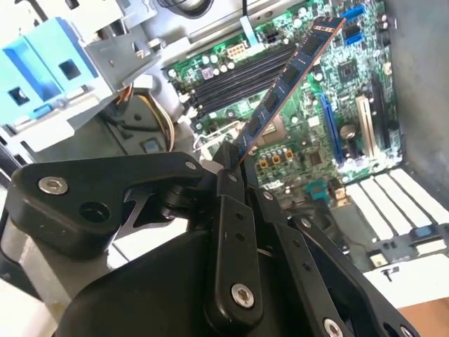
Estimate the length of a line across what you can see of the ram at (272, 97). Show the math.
Physical span ≈ 7.9 cm
Endpoints: (237, 146), (331, 18)
Apparent span = √((331 − 237)² + (146 − 18)²) = 159 px
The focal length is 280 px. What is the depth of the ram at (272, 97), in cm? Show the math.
Depth = focal length × physical span ÷ apparent span = 280 × 7.9 ÷ 159 = 13.9 cm
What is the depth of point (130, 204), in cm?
9.1
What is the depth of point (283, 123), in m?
0.36
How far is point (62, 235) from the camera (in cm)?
6.3
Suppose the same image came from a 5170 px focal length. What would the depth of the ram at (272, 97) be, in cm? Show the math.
Depth = focal length × physical span ÷ apparent span = 5170 × 7.9 ÷ 159 = 256.9 cm
